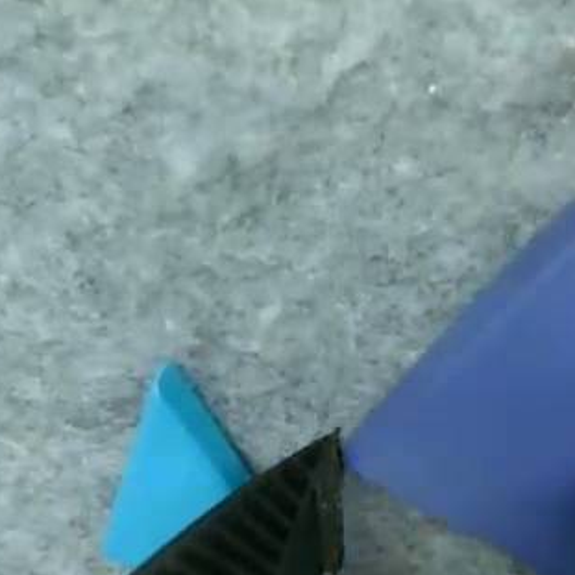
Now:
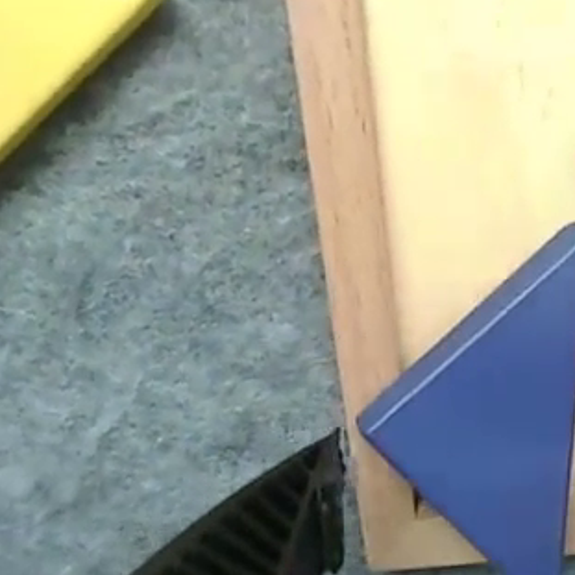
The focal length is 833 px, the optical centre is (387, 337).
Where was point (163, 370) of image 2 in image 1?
out of view
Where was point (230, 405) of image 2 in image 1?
[555, 35]
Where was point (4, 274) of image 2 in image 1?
out of view
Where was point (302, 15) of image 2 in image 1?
out of view
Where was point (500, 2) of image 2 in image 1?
out of view
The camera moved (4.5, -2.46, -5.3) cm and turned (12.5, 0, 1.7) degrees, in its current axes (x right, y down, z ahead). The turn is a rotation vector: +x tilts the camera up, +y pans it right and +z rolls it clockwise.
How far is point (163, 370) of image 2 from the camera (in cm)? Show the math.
Match in image 1: out of view, so can't triangulate
Estimated depth ~ 14.4 cm
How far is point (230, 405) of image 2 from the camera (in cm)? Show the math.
Match in image 1: (555, 35)
Lens distortion: small
Corrected for the turn = (555, 35) rotated by (-12.5, 0, -1.7) degrees = (540, 224)
Parallax in x = 540 - 230 = 310 px
Pixels from centre = 540 - 387 = 153 px
Depth = (focal length * move right - pixels from centre * move ahead) / parallax = (833 * 4.5 - 153 * (-5.3)) / 310 = (3748.5 - (-810.9)) / 310 = 4559.4 / 310 = 14.7 cm
